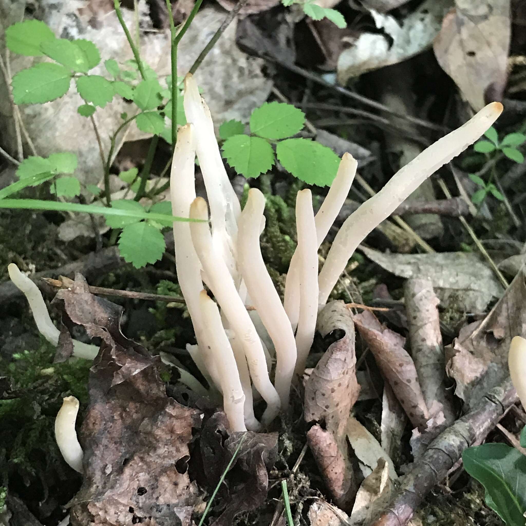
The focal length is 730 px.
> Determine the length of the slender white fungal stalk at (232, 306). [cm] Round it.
7cm
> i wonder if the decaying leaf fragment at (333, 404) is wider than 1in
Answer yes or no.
no
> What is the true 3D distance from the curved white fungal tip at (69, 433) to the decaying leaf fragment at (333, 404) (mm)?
82mm
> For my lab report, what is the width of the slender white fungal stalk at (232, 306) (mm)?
6mm
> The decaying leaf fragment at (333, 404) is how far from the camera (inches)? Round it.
9in
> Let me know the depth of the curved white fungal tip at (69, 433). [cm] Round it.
21cm
